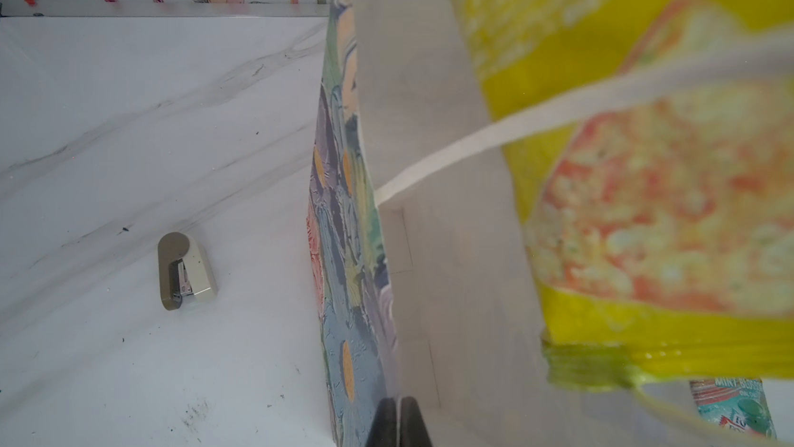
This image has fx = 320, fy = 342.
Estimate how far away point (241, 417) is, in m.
0.29
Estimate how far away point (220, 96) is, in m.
0.38
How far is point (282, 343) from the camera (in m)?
0.32
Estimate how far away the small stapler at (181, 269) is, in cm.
28.6
